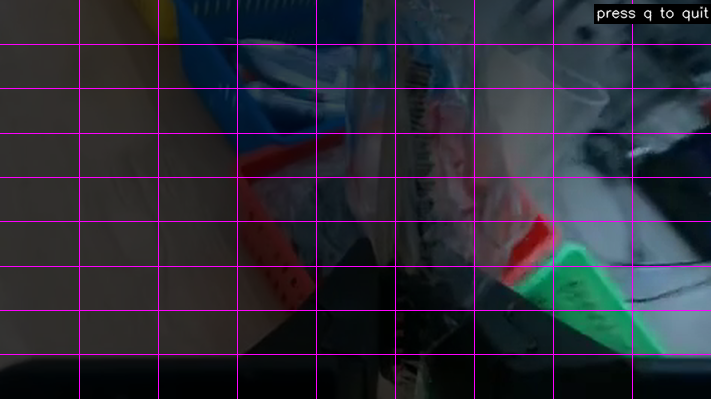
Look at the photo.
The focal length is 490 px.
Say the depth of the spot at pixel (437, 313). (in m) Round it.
0.08m

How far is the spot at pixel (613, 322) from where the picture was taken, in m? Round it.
0.26m

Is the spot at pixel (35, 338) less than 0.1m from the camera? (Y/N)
N

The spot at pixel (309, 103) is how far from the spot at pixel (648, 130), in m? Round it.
2.86m

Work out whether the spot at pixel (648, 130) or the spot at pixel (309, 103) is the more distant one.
the spot at pixel (648, 130)

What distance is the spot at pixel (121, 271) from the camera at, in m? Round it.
0.21m

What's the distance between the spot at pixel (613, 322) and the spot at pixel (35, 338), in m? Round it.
0.27m

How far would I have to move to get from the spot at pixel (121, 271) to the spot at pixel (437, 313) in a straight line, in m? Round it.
0.18m

